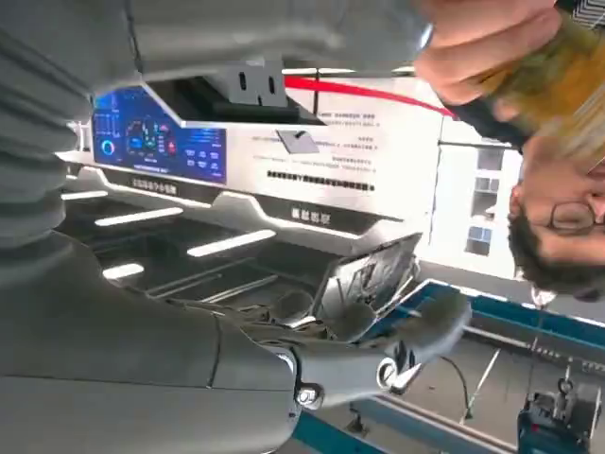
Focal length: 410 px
Operator: Which would the camera see as farther away: pixel [299, 118] or pixel [226, 78]?
Robot: Pixel [299, 118] is farther.
Operator: what is distance of pixel [558, 407] to the camera
Answer in cm.
Robot: It's roughly 173 cm from the lens.
Operator: Pixel [299, 120] — depth? Answer in cm.
Robot: Roughly 131 cm from the viewpoint.
Operator: What's the depth to pixel [244, 76]? Answer in cm.
Robot: Looks like 118 cm.
Operator: How far does the camera sit from pixel [261, 118]? Answer in cm.
Robot: Its depth is about 122 cm.
